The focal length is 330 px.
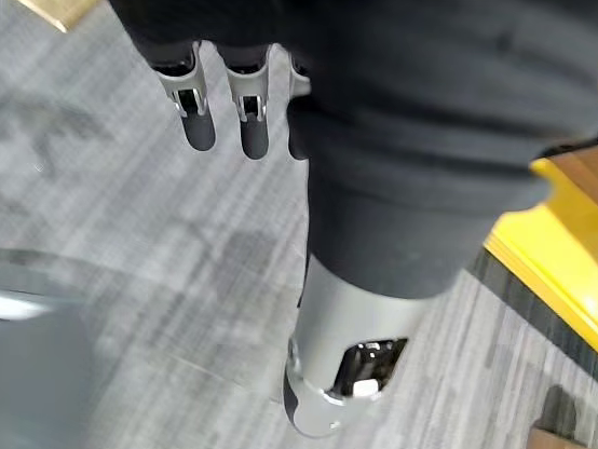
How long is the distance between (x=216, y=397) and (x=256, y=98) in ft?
1.751

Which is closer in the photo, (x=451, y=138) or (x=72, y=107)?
(x=451, y=138)

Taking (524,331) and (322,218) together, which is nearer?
(322,218)

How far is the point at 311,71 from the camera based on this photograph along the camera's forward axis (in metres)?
0.063

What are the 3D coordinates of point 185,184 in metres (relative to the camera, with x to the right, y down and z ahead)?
(-0.201, -0.072, 0.574)

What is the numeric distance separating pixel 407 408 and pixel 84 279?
2.278 ft

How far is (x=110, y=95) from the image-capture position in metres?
0.561

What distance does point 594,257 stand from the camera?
0.742 metres

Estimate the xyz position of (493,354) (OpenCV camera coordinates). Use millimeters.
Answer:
(529, 353, 882)

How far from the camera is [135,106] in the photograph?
1.891 feet

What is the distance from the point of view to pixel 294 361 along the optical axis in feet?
0.325

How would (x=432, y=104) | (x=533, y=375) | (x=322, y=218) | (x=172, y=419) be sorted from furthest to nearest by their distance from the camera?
(x=533, y=375)
(x=172, y=419)
(x=322, y=218)
(x=432, y=104)

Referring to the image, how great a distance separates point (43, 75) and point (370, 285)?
67.2 cm

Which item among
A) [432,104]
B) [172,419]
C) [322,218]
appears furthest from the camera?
[172,419]

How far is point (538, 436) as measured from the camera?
0.963 metres

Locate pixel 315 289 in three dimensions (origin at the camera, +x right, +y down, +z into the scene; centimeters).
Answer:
(0.4, 1.7, 8.3)

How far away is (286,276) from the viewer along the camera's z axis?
625mm

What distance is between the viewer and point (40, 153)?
517 millimetres

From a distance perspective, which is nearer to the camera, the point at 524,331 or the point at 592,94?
the point at 592,94

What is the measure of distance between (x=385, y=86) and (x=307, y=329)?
0.064 meters

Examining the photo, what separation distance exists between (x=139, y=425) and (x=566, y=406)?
125.5 cm

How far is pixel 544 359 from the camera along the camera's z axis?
3.276 feet

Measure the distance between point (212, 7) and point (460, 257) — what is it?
0.074m
